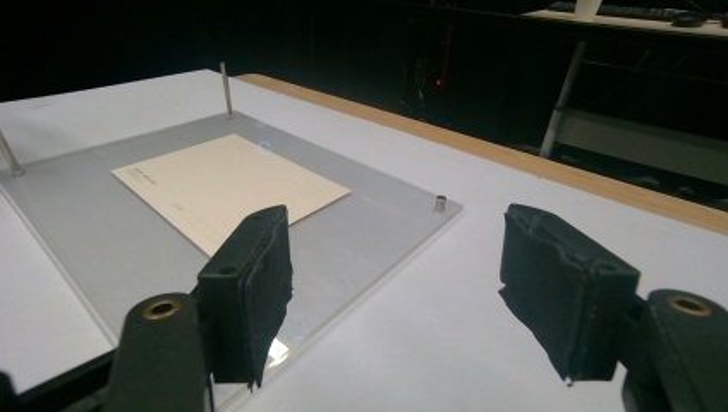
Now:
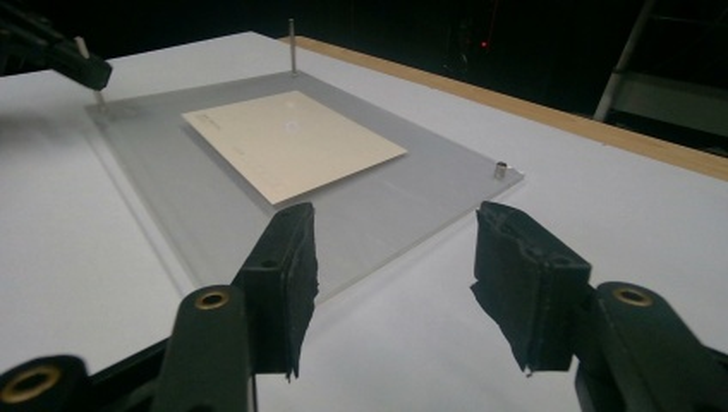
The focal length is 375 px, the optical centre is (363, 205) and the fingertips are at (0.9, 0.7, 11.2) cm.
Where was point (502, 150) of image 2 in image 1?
[444, 184]
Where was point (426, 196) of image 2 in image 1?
[369, 234]
